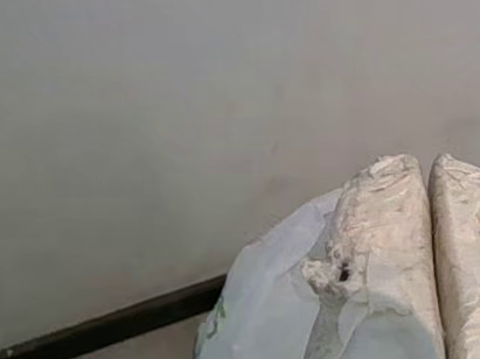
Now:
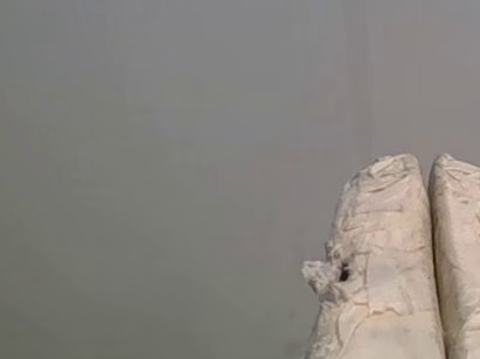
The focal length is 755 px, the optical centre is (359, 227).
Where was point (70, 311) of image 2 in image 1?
[12, 161]
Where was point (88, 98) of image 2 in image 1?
out of view
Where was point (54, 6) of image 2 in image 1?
out of view
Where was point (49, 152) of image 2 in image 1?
out of view
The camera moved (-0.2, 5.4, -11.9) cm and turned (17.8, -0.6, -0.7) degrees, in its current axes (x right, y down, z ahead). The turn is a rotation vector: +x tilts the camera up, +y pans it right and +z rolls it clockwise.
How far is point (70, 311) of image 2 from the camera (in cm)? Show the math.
Match in image 1: (12, 161)
Lens distortion: small
Without the rotation = (12, 161) rotated by (-17.8, 0.6, 0.7) degrees = (14, 394)
Shift in y = 394 - 311 = 83 px
Pixels from centre = 394 - 227 = 167 px
Depth = (focal length * move down - pixels from centre * move ahead) / shift = (755 * 5.4 - 167 * (-11.9)) / 83 = (4077 - (-1987.3)) / 83 = 6064.3 / 83 = 73.1 cm
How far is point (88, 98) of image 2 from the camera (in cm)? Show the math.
Match in image 1: out of view, so can't triangulate
Depth by eye ~ 63.4 cm
